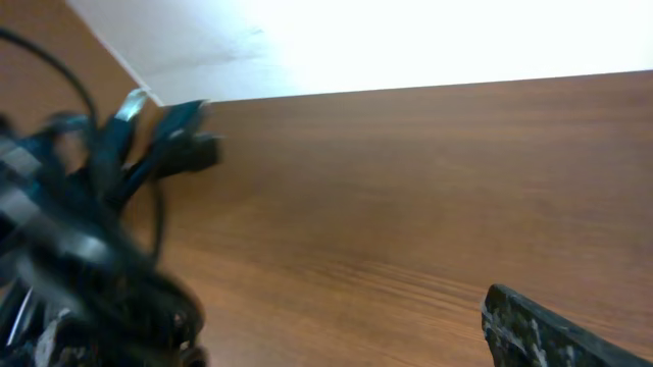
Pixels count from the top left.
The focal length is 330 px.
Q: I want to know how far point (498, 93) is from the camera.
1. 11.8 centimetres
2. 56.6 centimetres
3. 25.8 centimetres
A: 2
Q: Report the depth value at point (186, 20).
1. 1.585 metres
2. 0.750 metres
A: 2
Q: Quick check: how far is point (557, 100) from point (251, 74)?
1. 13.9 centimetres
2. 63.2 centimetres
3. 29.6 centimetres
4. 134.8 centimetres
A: 2
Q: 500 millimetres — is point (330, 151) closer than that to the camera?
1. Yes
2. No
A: 2
